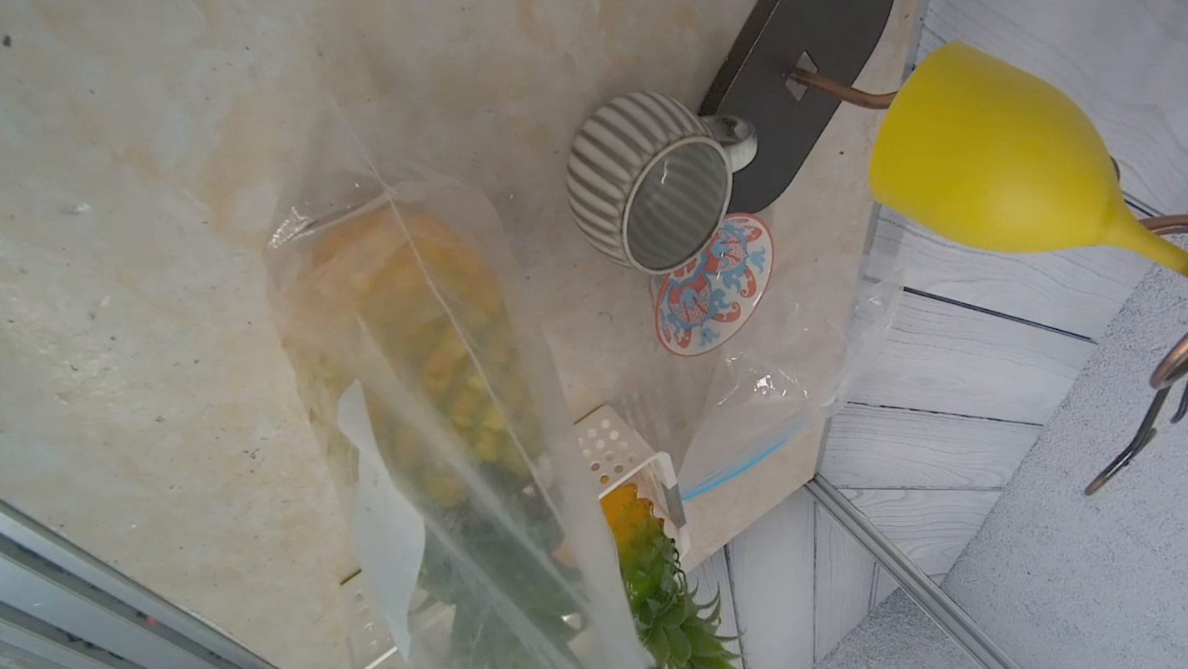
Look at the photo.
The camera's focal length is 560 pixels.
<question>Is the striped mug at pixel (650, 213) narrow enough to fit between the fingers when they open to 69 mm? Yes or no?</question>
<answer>No</answer>
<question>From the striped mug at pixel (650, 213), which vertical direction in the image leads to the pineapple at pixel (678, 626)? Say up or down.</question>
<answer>Down</answer>
